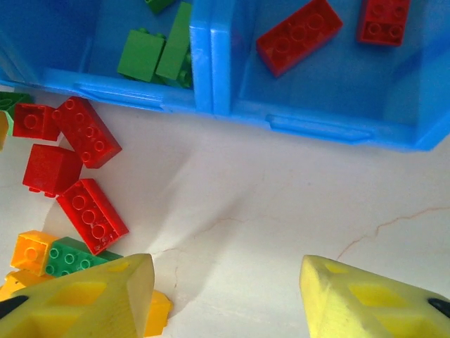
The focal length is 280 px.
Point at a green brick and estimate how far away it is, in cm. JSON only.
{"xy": [69, 256], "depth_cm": 25.1}
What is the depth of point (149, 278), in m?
0.092
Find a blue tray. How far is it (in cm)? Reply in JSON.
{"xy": [354, 93], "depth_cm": 24.0}
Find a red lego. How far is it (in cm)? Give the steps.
Location: (314, 24)
Endpoints: (287, 19), (311, 53)
Size in the image = √((311 - 287)² + (53 - 19)²) = 42 px
Real size ≈ 3.4 cm
Depth = focal length · real size / size in the image = 280 · 3.4 / 42 = 22.7 cm
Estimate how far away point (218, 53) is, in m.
0.156
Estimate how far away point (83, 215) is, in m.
0.248
